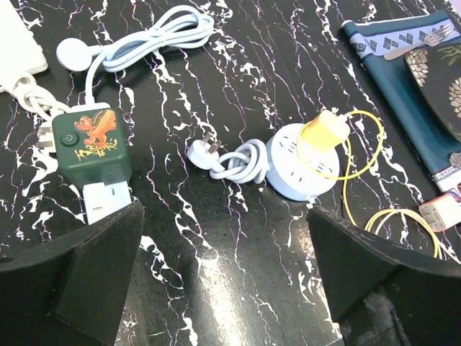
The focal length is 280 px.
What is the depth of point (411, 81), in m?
0.509
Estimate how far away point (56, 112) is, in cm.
31.3
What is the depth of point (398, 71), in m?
0.512
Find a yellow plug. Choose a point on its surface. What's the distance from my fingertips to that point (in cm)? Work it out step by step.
Where the fingertips would meet: pixel (227, 212), depth ~ 14.9 cm
Yellow plug: pixel (327, 131), depth ~ 33.7 cm
Forward = object depth - fingertip depth = 33.7 - 14.9 = 18.8 cm
Right of the fingertips ~ 11.7 cm
Down from the fingertips ~ -7.2 cm
Straight-line distance = sqrt(forward**2 + right**2 + down**2) = sqrt(18.8**2 + 11.7**2 + (-7.2)**2) = 23.3 cm
